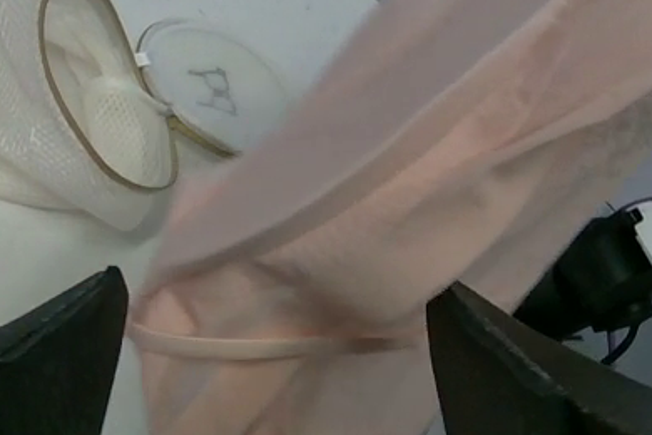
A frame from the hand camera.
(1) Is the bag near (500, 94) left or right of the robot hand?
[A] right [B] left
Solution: A
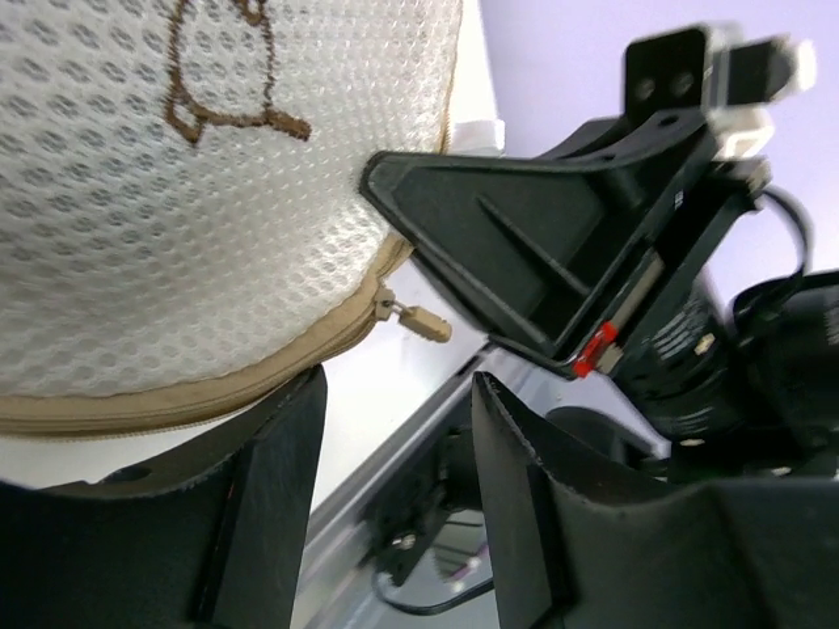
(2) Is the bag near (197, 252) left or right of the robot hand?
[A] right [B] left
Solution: B
